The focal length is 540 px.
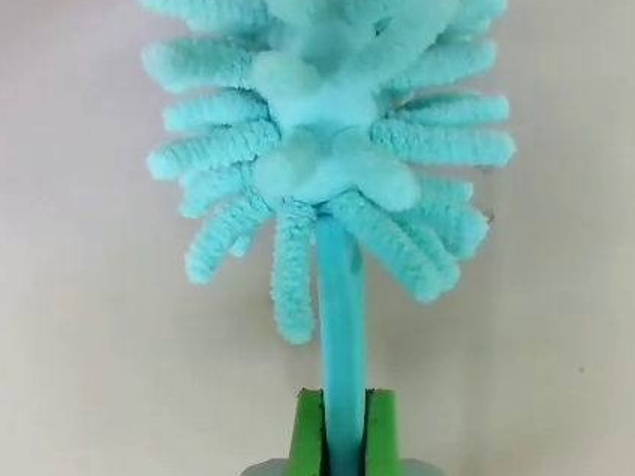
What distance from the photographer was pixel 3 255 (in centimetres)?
20.0

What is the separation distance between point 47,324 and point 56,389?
0.034 m

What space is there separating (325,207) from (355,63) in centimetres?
2.8

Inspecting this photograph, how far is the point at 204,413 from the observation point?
0.742 ft

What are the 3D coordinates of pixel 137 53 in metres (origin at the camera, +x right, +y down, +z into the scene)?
(-0.064, -0.066, 0.179)

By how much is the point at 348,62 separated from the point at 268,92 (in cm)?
1.6

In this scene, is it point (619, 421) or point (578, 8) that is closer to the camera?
point (578, 8)

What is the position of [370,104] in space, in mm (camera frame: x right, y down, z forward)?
(10, -25, 97)

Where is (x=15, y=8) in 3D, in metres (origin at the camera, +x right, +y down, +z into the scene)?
(-0.114, -0.088, 0.170)

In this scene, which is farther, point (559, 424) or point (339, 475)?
point (559, 424)

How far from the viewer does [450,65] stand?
0.100 metres

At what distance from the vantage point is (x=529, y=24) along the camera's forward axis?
0.588 feet

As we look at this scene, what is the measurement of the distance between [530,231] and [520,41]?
0.074 meters

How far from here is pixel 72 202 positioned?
19.5 cm

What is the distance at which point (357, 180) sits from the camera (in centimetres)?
10.0

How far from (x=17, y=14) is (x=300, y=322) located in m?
0.161

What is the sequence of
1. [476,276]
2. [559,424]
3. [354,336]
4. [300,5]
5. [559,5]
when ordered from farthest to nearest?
[559,424] > [476,276] > [559,5] > [354,336] > [300,5]

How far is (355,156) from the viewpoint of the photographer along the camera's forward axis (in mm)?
98

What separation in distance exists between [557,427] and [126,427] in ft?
0.677

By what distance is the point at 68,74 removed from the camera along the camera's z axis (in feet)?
0.590

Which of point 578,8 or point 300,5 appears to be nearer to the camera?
point 300,5

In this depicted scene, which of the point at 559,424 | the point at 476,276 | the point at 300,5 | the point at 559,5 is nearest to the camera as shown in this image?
the point at 300,5

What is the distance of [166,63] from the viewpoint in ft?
0.335
